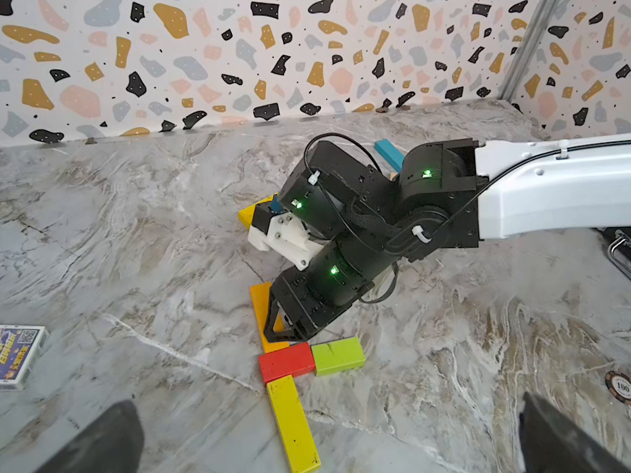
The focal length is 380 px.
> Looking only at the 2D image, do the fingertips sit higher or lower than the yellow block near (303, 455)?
higher
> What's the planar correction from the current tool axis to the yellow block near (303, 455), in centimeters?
2.5 centimetres left, then 29.1 centimetres down
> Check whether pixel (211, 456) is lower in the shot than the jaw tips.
yes
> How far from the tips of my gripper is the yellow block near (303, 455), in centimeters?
approx. 33.8 centimetres
